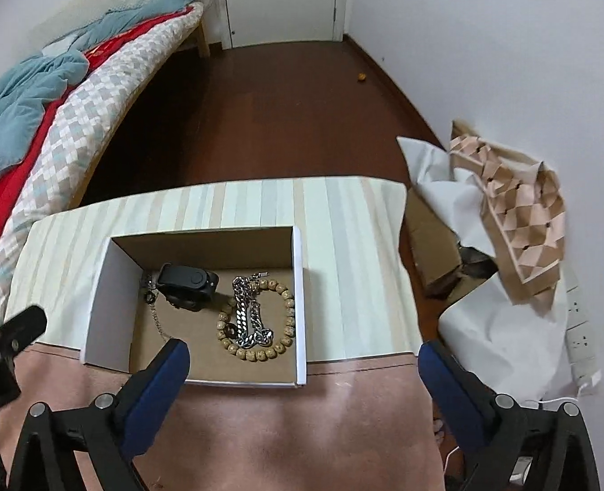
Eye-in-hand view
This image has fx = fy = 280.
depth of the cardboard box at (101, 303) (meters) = 0.189
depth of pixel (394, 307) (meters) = 0.253
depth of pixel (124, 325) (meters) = 0.221
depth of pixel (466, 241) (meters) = 0.576
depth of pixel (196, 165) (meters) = 0.977
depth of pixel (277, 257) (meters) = 0.254
